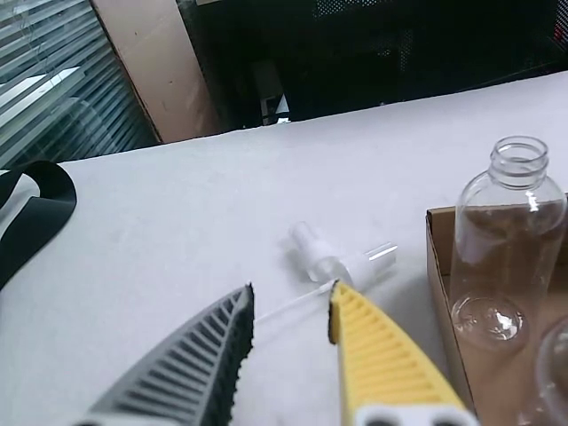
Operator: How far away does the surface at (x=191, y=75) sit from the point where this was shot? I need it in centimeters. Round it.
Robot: about 131 centimeters
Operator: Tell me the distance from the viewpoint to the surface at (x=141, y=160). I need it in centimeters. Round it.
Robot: about 49 centimeters
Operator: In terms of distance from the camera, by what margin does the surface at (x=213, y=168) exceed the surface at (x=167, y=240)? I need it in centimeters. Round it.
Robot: about 8 centimeters
